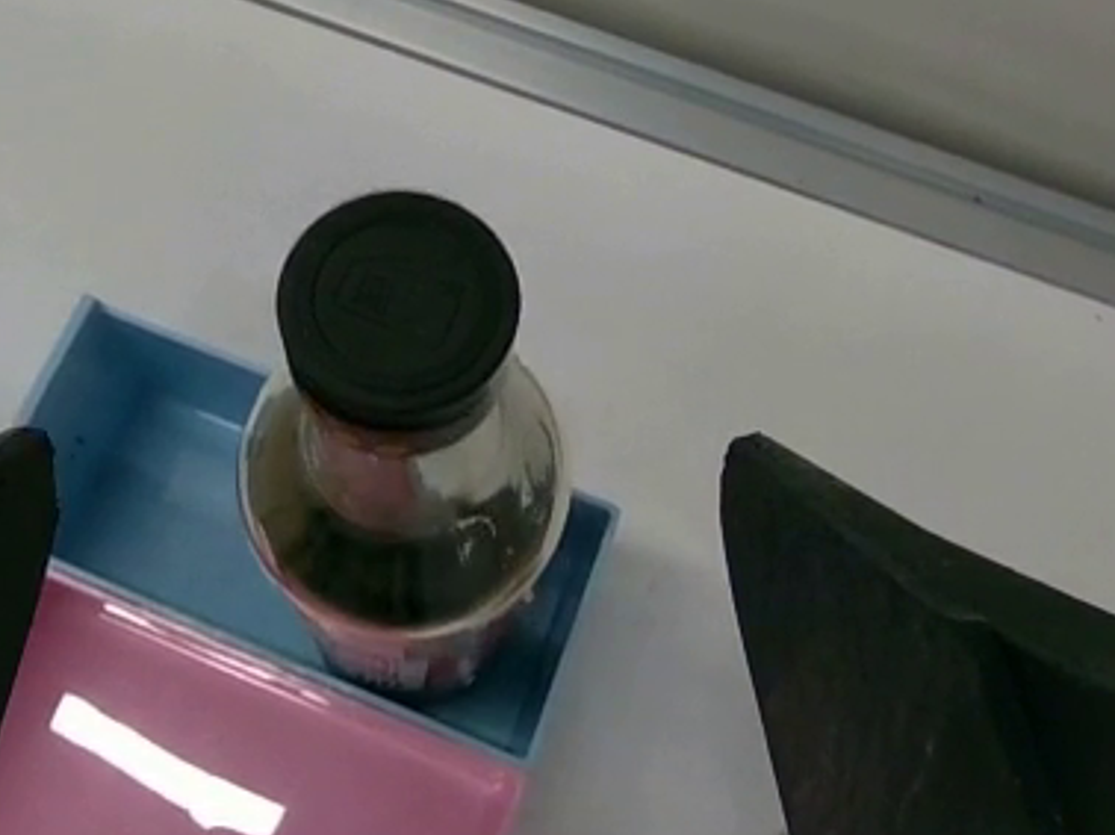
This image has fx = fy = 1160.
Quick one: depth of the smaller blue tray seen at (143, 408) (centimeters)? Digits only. 39.3
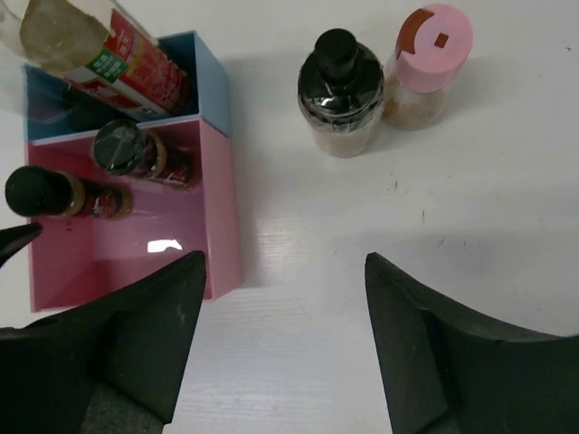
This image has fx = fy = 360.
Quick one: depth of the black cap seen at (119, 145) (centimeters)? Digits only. 25.4
